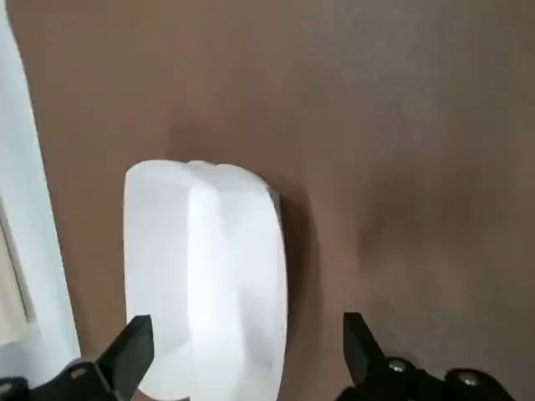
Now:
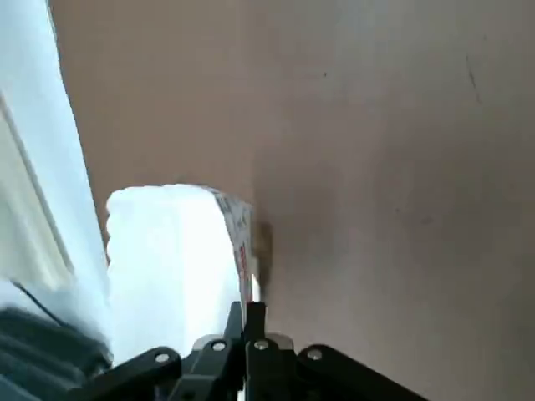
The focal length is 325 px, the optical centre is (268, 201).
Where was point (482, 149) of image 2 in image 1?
out of view
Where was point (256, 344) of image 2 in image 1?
on the gripper
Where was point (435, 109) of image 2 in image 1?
out of view
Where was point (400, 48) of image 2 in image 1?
out of view
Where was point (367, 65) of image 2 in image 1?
out of view
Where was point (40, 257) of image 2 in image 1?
out of view
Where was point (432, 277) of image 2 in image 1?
out of view
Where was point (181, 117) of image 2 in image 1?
out of view
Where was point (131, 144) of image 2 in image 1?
[85, 57]
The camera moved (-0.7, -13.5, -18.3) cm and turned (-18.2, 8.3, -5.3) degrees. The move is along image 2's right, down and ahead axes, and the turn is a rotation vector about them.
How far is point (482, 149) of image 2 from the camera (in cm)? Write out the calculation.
Same point in image 1: out of view, so can't triangulate
Estimated depth ≈ 24.8 cm
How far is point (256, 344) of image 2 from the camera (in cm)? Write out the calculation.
Same point in image 1: it moves with the camera, so can't triangulate
Estimated depth ≈ 10.9 cm
